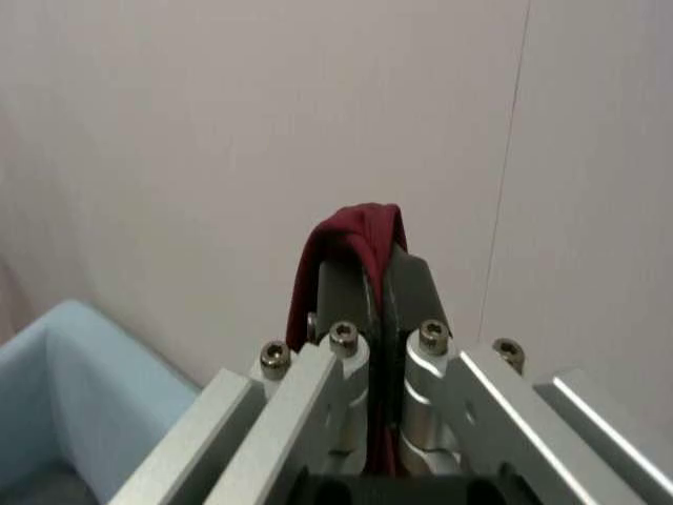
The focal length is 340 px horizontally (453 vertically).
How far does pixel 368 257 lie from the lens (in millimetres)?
116

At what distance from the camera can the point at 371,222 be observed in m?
0.126

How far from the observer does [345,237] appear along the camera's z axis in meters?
0.124

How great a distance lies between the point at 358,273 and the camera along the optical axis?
116 millimetres
